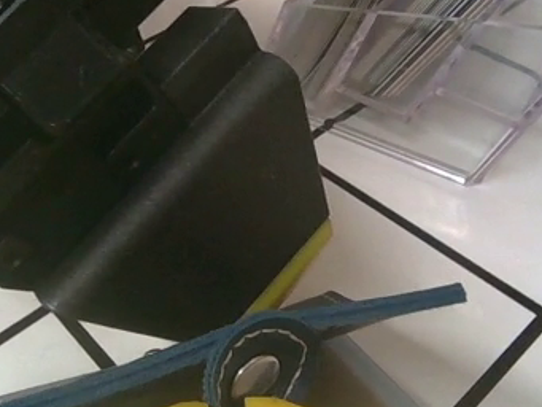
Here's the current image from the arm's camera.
### What's the distance from my viewpoint to point (x=189, y=272) (centimetres)?
11.4 cm

### Which of the two, point (x=523, y=180) or point (x=259, y=239), is further from the camera?
Point (x=523, y=180)

### Of point (x=380, y=112) and point (x=67, y=185), which lies nearer to the camera?
Point (x=67, y=185)

### Range to point (x=7, y=360) (centimetres)?
16.7 cm

### How far from the camera would you say point (x=243, y=91) is (centimetres)?
11.1 cm

### Could you tell me how far apart point (x=259, y=239) and point (x=67, y=185) really are (centimetres)?
3.8 cm

